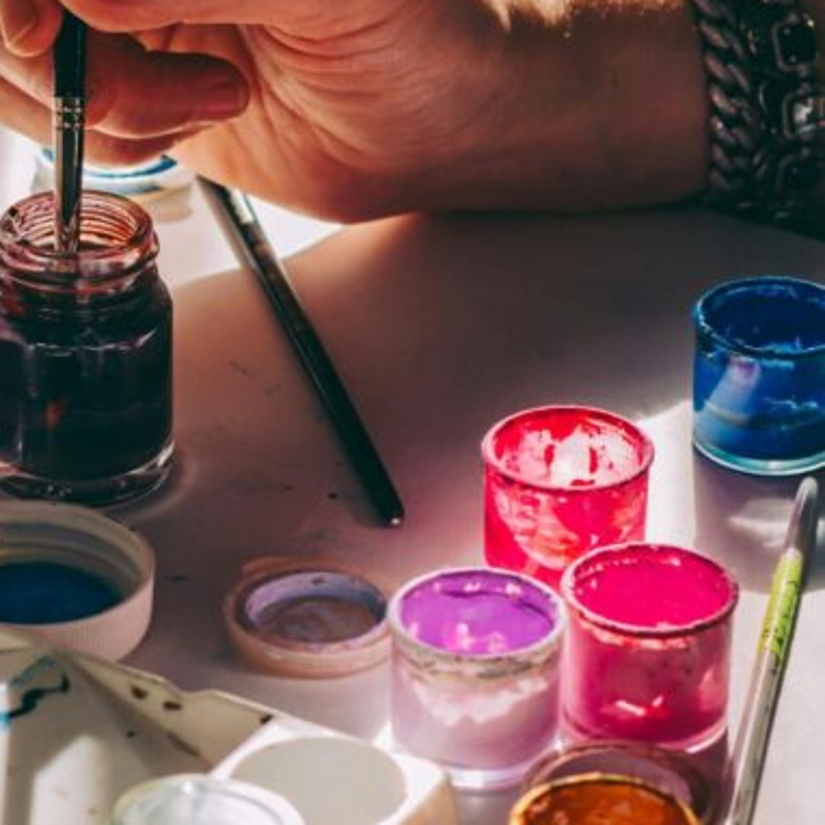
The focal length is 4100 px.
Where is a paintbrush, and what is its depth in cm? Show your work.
Location: (307, 346)
Edges: (212, 182), (398, 523)
Size in pixels = √((398 - 212)² + (523 - 182)²) = 388 px
Physical size ≈ 7.8 cm
Depth = focal length × physical size / size in pixels = 4100 × 7.8 / 388 = 82.4 cm
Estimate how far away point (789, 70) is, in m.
0.912
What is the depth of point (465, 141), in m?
0.890
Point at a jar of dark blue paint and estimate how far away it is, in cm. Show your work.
Location: (78, 355)
Edges: (80, 502), (85, 193)
Size in pixels = √((85 - 80)² + (502 - 193)²) = 309 px
Physical size ≈ 5.8 cm
Depth = focal length × physical size / size in pixels = 4100 × 5.8 / 309 = 77.0 cm
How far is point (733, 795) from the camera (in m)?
0.694
